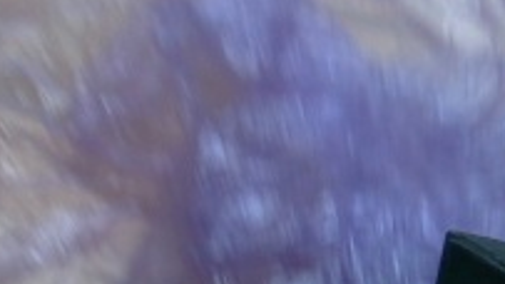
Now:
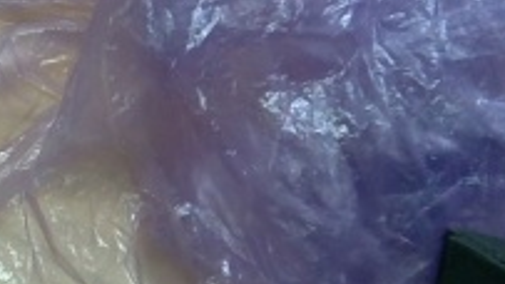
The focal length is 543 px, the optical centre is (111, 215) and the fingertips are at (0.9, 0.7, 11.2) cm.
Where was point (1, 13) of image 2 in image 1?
[82, 187]
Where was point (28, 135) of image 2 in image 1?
out of view
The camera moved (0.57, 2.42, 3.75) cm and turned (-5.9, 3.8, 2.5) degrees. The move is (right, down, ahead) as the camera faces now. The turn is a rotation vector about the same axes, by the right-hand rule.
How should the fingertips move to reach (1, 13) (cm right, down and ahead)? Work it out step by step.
In image 1: (82, 187)
Lens distortion: small
Corrected for the turn = (82, 187) rotated by (5.9, -3.8, -2.5) degrees = (43, 132)
Shift in y = 132 - 13 = 119 px
Pixels from centre = 132 - 215 = -83 px
Depth = (focal length · move down - pixels from centre · move ahead) / shift = (543 · 2.42 - (-83) · 3.75) / 119 = (1314.06 - (-311.25)) / 119 = 1625.31 / 119 = 13.7 cm
Right of the camera = (x - centre x) · depth / focal length = (1 - 111) · 13.7 / 543 = -2.8 cm
Down from the camera = (y - centre y) · depth / focal length = (13 - 215) · 13.7 / 543 = -5.1 cm
Offset = (right, down, depth) - fingertips = (-2.8, -5.1, 13.7) - (0.9, 0.7, 11.2) = (-3.7, -5.8, 2.5) cm
If I closed now, would that point be between the fingertips? no
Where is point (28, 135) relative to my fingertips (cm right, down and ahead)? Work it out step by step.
In image 1: out of view, so can't triangulate
Depth by eye ≈ 11.9 cm
Right of the camera = (x - centre x) · depth / focal length = (28 - 111) · 11.9 / 543 = -1.8 cm
Down from the camera = (y - centre y) · depth / focal length = (135 - 215) · 11.9 / 543 = -1.8 cm
Offset = (right, down, depth) - fingertips = (-1.8, -1.8, 11.9) - (0.9, 0.7, 11.2) = (-2.7, -2.5, 0.7) cm
If I closed now, would that point be between the fingertips? no
